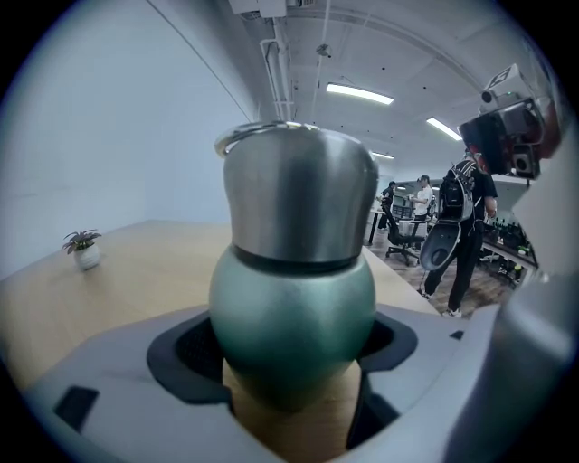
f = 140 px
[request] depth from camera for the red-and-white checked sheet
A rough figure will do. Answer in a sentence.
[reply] No red-and-white checked sheet in view, so I can't say.
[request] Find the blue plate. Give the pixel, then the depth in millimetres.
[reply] I can't tell, because I don't see any blue plate.
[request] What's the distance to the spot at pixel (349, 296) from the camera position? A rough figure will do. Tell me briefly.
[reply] About 80 mm from the camera.
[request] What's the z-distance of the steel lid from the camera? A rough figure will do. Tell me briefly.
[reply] Estimated at 77 mm.
